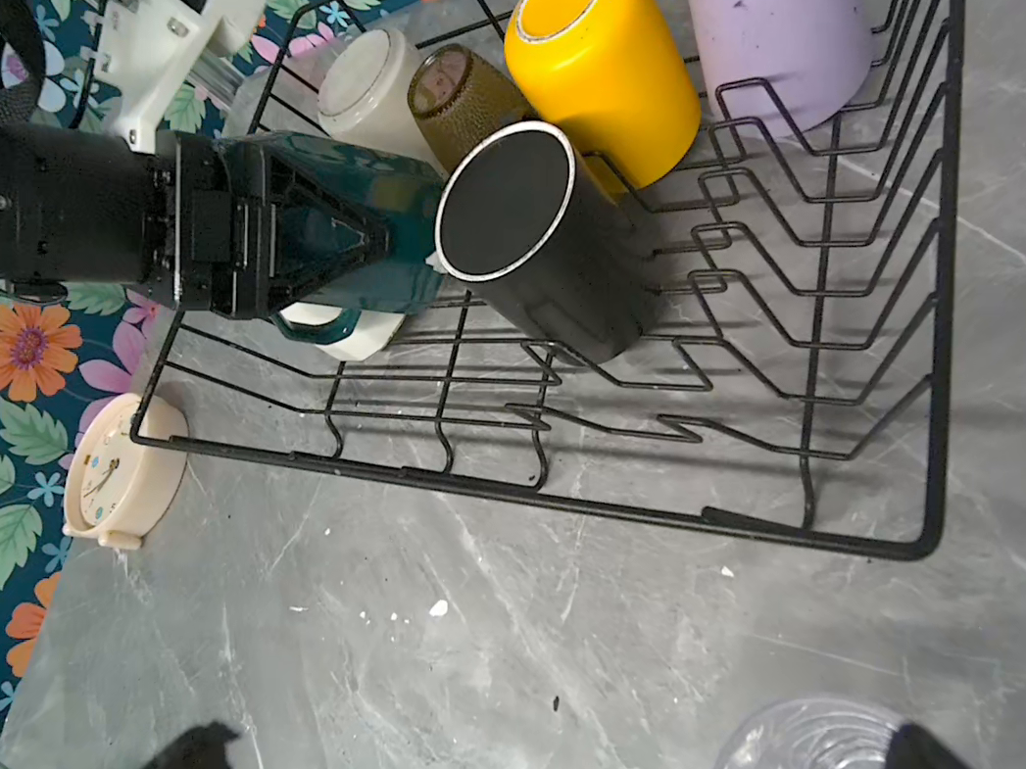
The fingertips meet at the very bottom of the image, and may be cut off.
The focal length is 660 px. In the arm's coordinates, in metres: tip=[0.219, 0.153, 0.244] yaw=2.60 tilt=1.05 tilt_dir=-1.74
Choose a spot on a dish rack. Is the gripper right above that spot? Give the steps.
Dish rack: pixel (761, 424)
Going straight down, the gripper lands at: (846, 745)
Offset right in the picture ≈ -0.011 m
Offset up in the picture ≈ 0.135 m
Picture right, in the arm's axes = (cos(yaw), sin(yaw)) = (cos(2.60), sin(2.60)) = (-0.857, 0.516)
Picture up, in the arm's axes = (-sin(yaw), cos(yaw)) = (-0.516, -0.857)
Move = offset right · picture right + offset up · picture up = -0.011 · (-0.857, 0.516) + 0.135 · (-0.516, -0.857) = (-0.060, -0.121) m
Goal = tip + move = (0.219, 0.153) + (-0.060, -0.121) = (0.159, 0.032) m
Distance to move = √((-0.060)² + (-0.121)²) = 0.135 m
Lined up (within 0.02 m)? 0.135 ≥ 0.02, so no
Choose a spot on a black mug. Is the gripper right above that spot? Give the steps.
Black mug: pixel (533, 233)
Going straight down, the gripper lands at: (846, 745)
Offset right in the picture ≈ -0.066 m
Offset up in the picture ≈ 0.187 m
Picture right, in the arm's axes = (cos(yaw), sin(yaw)) = (cos(2.60), sin(2.60)) = (-0.857, 0.516)
Picture up, in the arm's axes = (-sin(yaw), cos(yaw)) = (-0.516, -0.857)
Move = offset right · picture right + offset up · picture up = -0.066 · (-0.857, 0.516) + 0.187 · (-0.516, -0.857) = (-0.040, -0.194) m
Goal = tip + move = (0.219, 0.153) + (-0.040, -0.194) = (0.179, -0.041) m
Distance to move = √((-0.040)² + (-0.194)²) = 0.198 m
Lined up (within 0.02 m)? 0.198 ≥ 0.02, so no
